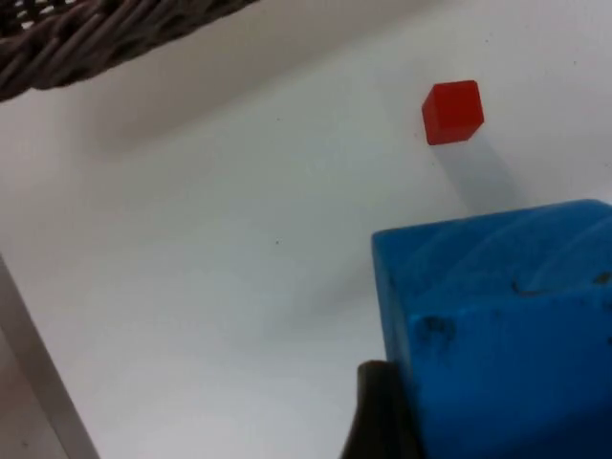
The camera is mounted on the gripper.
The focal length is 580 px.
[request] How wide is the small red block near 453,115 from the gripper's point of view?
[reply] 1.4 inches wide.
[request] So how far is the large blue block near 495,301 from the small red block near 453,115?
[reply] I'd say 11.5 inches.
